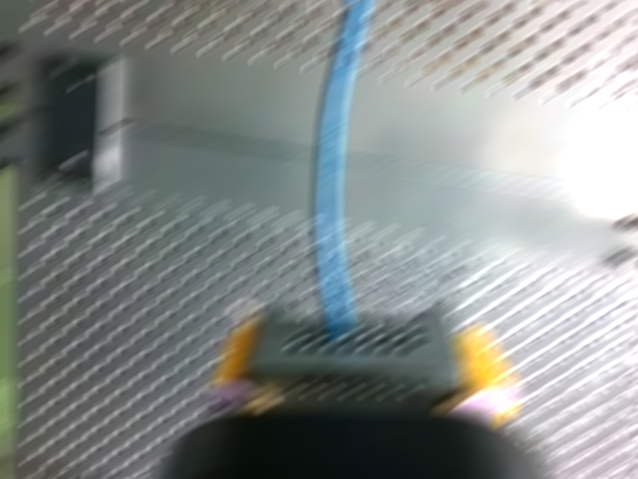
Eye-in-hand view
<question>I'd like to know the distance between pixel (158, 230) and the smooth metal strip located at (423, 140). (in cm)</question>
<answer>22.8</answer>
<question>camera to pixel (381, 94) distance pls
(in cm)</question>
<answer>45.9</answer>
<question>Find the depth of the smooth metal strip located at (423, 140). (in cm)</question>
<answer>46.2</answer>
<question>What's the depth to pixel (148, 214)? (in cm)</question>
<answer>50.2</answer>
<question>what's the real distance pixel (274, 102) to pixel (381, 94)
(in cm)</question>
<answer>8.3</answer>
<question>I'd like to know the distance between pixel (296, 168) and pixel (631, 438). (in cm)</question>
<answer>36.0</answer>
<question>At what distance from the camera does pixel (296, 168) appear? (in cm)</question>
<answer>47.9</answer>
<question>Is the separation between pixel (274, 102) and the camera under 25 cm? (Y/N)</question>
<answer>N</answer>
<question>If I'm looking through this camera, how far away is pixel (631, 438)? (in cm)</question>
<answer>49.3</answer>
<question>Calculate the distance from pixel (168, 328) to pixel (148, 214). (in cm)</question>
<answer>9.9</answer>
